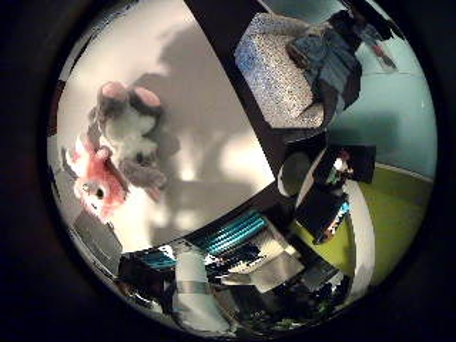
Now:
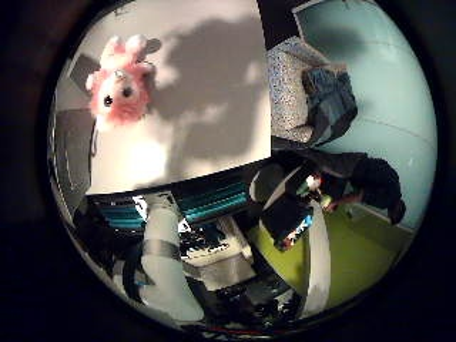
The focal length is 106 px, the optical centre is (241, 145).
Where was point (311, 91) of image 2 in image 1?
[305, 64]
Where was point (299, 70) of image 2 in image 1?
[282, 46]
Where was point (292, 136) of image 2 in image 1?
[304, 122]
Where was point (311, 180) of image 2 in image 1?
[339, 162]
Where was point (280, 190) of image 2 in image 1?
[308, 182]
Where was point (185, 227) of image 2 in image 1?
[213, 259]
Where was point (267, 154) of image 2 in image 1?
[269, 179]
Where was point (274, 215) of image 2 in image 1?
[308, 212]
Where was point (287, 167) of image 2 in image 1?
[310, 154]
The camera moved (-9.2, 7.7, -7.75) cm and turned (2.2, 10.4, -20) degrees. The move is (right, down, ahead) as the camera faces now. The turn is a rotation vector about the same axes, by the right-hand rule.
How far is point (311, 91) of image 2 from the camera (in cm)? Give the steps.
In image 1: (305, 64)
Lens distortion: too large to triangulate
Depth by eye ≈ 77.0 cm
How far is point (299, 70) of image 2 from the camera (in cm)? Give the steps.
In image 1: (282, 46)
Lens distortion: too large to triangulate
Depth by eye ≈ 76.1 cm
